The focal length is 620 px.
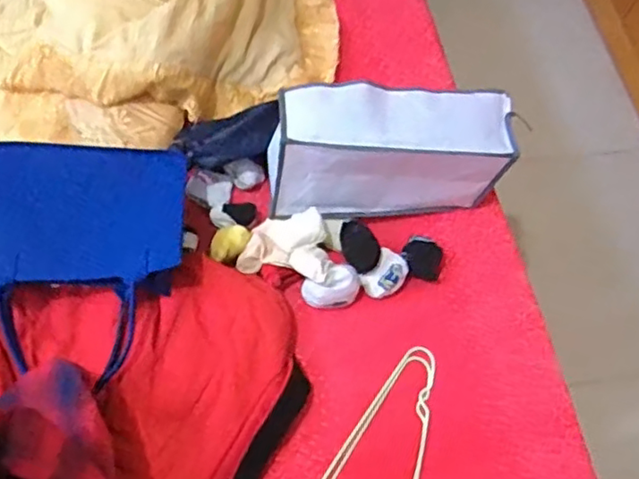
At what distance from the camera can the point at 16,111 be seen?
3.375ft

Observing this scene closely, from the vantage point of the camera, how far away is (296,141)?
2.778 ft

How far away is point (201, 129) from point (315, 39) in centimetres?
29.7

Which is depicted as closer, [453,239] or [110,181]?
[110,181]

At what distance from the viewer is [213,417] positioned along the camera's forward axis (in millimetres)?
823

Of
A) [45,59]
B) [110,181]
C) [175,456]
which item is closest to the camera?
[175,456]

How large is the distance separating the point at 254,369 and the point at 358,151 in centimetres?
33.5

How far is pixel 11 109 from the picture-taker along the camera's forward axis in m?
1.026

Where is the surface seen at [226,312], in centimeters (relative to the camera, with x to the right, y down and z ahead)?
(-13.0, 10.3, 87.5)

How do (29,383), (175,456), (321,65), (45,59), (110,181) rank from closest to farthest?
1. (29,383)
2. (175,456)
3. (110,181)
4. (45,59)
5. (321,65)

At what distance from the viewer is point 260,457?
2.724 ft

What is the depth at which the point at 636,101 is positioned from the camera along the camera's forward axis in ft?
5.894

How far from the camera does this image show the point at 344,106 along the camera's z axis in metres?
0.891

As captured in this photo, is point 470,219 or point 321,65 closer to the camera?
point 470,219

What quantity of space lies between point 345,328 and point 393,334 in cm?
7.2

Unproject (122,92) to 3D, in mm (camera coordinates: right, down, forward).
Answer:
(-306, -228, 968)

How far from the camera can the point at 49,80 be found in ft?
3.266

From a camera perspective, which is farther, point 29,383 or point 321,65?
point 321,65

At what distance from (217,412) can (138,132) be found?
1.519 feet

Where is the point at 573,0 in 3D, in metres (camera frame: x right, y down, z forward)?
(0.798, -0.752, 1.979)

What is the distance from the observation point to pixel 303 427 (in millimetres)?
858

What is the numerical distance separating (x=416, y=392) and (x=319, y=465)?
179 mm

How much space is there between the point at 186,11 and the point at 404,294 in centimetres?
57.0
